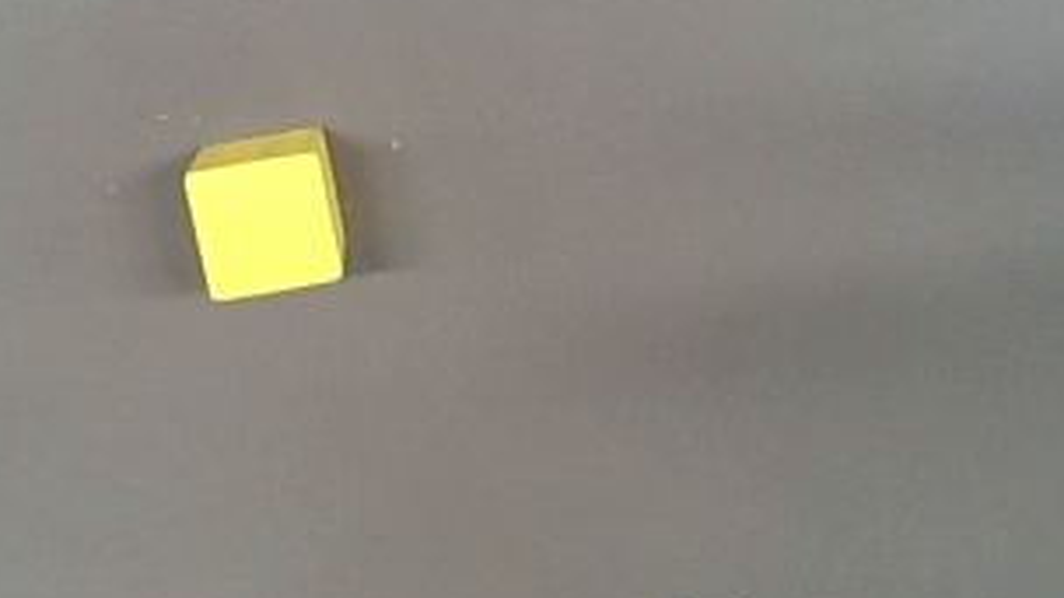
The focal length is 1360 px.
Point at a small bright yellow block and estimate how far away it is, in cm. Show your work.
Location: (260, 194)
Opposite edges: (251, 141), (280, 292)
Apparent span = sqrt((280 - 251)^2 + (292 - 141)^2) = 154 px
Actual span: about 5.6 cm
Depth = focal length * actual span / apparent span = 1360 * 5.6 / 154 = 49.5 cm
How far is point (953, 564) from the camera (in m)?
0.57
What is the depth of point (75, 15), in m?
0.52
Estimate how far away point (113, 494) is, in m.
0.56
